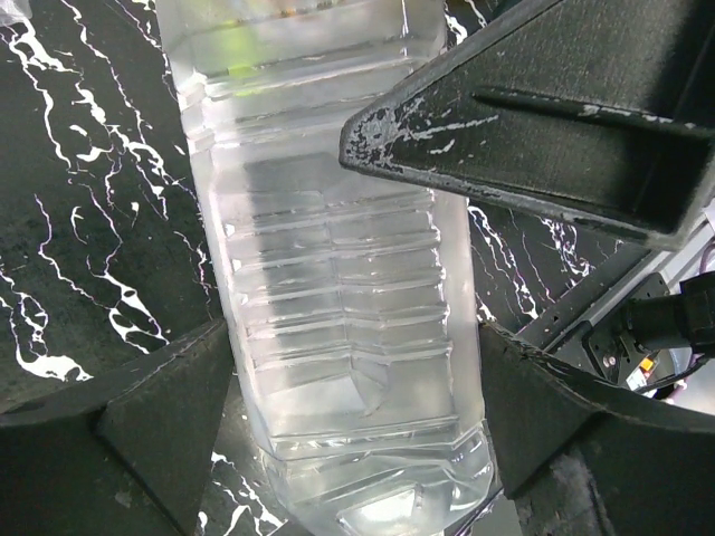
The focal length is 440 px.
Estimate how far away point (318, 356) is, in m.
0.130
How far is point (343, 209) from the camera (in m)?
0.121
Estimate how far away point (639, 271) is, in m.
0.589
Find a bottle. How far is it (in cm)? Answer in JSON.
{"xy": [343, 267], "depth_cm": 12.5}
